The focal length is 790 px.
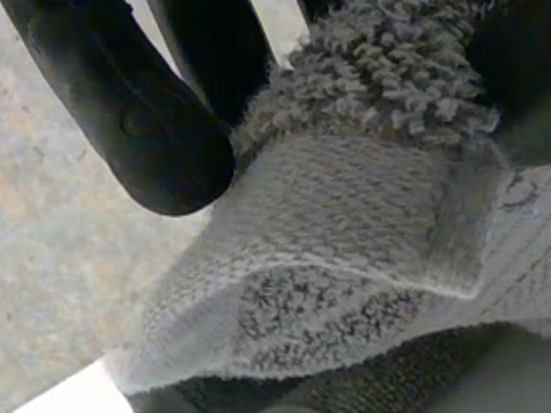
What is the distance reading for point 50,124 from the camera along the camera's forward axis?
0.656m

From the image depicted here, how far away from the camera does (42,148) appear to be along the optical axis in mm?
656

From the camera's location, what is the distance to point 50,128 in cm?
65.6

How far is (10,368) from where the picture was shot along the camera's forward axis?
0.665 m

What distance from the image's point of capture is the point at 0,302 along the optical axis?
66.0 cm

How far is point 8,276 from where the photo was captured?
2.165ft

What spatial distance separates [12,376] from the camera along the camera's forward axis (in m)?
0.666
